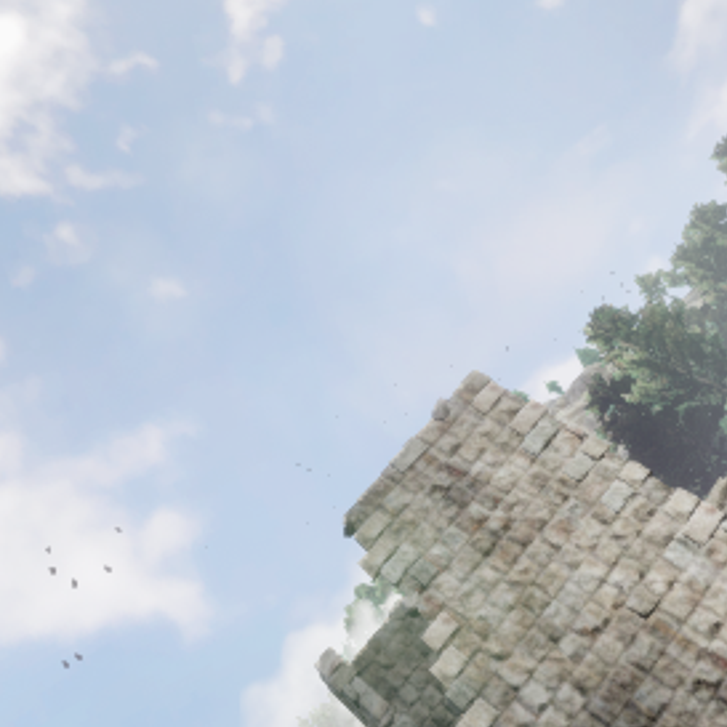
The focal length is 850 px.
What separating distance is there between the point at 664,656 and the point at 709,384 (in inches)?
1563

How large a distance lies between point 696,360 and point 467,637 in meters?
40.3

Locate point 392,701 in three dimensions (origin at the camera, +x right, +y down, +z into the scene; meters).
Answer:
(0.48, 7.26, 20.04)

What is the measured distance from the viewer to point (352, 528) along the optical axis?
16372mm

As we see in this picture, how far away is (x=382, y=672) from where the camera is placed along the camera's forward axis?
20416 mm

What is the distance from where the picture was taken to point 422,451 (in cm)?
1699

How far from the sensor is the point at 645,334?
52.4 m

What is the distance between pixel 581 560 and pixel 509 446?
94.6 inches

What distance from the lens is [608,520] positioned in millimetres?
15764

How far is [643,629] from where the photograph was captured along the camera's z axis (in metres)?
14.7

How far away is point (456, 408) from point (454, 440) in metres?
0.71

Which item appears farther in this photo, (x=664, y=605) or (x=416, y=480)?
(x=416, y=480)

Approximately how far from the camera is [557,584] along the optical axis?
15278 mm

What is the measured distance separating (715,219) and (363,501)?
6055 centimetres

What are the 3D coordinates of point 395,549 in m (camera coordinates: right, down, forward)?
(0.46, 3.21, 16.01)

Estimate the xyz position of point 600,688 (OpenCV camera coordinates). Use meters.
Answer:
(3.49, 4.82, 14.33)

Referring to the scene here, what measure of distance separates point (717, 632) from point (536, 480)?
3.55 metres

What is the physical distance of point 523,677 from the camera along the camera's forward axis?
14551 millimetres

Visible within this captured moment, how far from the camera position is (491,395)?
1741cm
